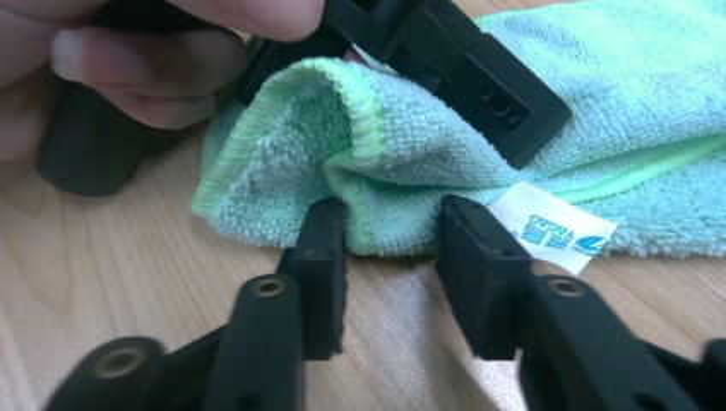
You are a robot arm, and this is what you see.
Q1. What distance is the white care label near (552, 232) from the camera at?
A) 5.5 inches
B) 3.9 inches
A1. B) 3.9 inches

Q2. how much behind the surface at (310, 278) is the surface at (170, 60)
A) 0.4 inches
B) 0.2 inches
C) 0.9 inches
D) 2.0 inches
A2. C) 0.9 inches

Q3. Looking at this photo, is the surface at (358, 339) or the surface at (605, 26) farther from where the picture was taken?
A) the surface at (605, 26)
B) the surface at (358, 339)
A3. A) the surface at (605, 26)

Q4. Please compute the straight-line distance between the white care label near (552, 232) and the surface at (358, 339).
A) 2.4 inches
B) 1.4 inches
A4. A) 2.4 inches

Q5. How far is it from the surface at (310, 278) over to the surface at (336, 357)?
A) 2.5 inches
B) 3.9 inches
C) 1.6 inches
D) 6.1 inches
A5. C) 1.6 inches

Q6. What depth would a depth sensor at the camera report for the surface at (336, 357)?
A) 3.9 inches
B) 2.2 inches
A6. A) 3.9 inches

